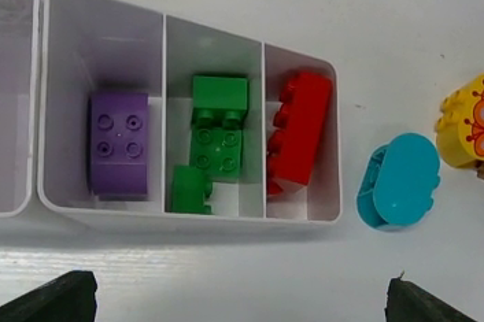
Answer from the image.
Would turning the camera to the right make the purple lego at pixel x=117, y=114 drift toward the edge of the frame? yes
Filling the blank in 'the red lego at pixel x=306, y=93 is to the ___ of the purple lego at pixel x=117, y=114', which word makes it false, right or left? left
